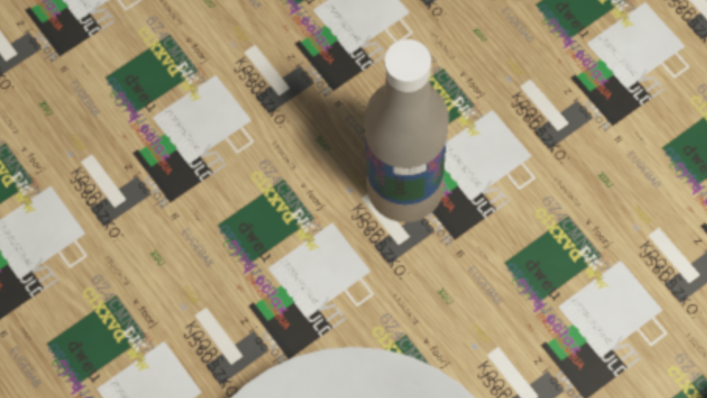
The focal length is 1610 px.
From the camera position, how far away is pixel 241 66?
1.32 meters

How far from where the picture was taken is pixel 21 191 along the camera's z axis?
1.28 m

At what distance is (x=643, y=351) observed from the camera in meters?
1.22

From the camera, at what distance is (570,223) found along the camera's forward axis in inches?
49.67

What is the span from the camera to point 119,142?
1294 mm

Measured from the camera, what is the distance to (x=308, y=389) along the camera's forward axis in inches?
47.42

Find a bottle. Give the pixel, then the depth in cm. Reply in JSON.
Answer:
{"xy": [406, 138], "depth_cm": 112.2}
